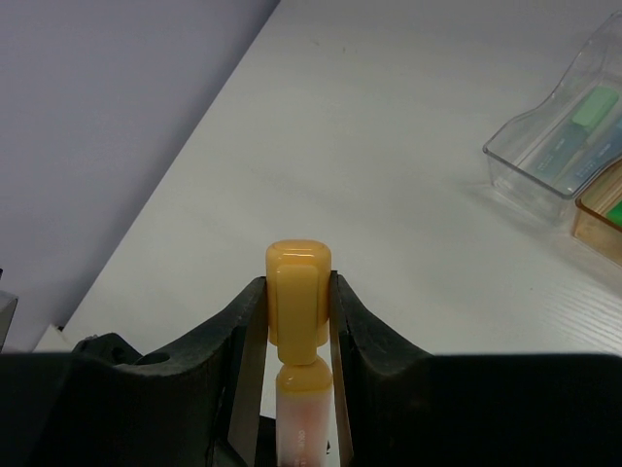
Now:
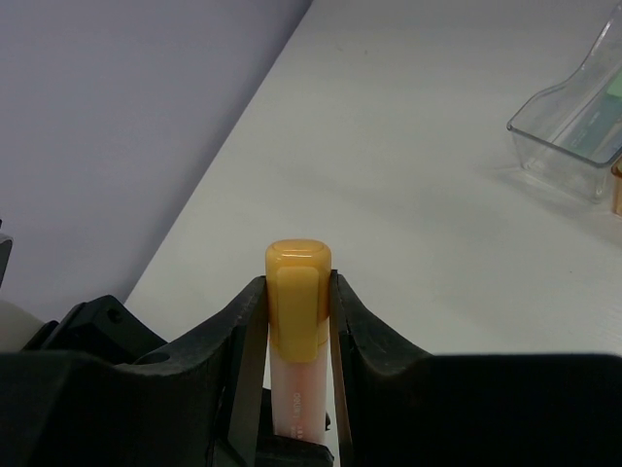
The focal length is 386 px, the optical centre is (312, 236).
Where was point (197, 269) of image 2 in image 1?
[164, 267]
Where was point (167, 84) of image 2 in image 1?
[132, 68]
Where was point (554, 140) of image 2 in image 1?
[521, 161]
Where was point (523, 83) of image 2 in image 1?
[496, 101]
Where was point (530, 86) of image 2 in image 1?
[502, 105]
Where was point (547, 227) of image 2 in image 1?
[513, 245]
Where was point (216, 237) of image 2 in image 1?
[184, 234]
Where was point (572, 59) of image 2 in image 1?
[541, 83]
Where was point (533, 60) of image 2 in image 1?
[505, 80]
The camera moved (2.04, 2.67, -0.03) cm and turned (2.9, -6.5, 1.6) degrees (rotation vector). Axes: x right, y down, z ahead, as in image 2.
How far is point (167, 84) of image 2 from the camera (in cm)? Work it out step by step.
Same point in image 1: (132, 68)
Lens distortion: small
Without the rotation = (132, 68) rotated by (-2.9, 6.5, -1.6) degrees = (182, 102)
Disparity in y = 102 - 84 = 18 px
Pixels from centre = 102 - 236 = -134 px
Depth = (focal length × move down - pixels from centre × move ahead) / disparity = (386 × 2.67 - (-134) × (-0.03)) / 18 = (1030.62 - 4.02) / 18 = 1026.6 / 18 = 57.0 cm
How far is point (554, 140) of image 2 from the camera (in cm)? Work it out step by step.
Same point in image 1: (521, 161)
Lens distortion: small
Without the rotation = (521, 161) rotated by (-2.9, 6.5, -1.6) degrees = (577, 170)
Disparity in y = 170 - 140 = 30 px
Pixels from centre = 170 - 236 = -66 px
Depth = (focal length × move down - pixels from centre × move ahead) / disparity = (386 × 2.67 - (-66) × (-0.03)) / 30 = (1030.62 - 1.98) / 30 = 1028.64 / 30 = 34.3 cm
